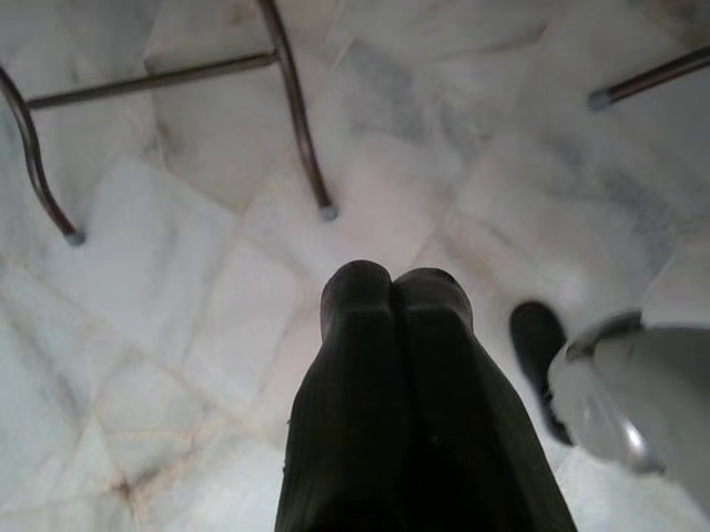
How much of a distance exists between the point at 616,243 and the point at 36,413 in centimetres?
97.1

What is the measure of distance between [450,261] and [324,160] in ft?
0.80

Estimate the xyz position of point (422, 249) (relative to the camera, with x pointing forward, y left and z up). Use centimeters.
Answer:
(66.7, -9.1, 2.0)

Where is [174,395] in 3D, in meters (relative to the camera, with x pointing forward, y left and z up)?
(0.738, 0.297, -0.212)

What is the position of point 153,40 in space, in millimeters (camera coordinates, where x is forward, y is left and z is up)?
(805, 361, 392)

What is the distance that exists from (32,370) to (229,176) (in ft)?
1.62

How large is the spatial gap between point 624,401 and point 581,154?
1.484 ft

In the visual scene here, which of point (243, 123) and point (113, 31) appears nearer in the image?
point (243, 123)

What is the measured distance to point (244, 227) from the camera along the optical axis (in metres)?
0.72

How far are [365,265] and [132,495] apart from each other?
0.84 meters

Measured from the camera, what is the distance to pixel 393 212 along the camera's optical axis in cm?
67.6

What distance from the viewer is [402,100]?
2.245ft

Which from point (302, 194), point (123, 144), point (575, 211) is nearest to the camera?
point (575, 211)

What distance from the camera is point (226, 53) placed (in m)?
0.76

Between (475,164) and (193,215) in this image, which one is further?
(193,215)

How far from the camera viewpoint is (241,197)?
2.384 ft

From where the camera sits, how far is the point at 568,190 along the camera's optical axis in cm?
63.4

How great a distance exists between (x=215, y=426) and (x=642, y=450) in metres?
0.61

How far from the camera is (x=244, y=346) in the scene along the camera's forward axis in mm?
716

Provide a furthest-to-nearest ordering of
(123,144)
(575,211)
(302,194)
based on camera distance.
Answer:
(123,144)
(302,194)
(575,211)

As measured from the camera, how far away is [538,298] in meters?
0.64

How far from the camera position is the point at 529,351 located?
60.7 centimetres

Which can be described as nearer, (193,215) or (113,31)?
(193,215)
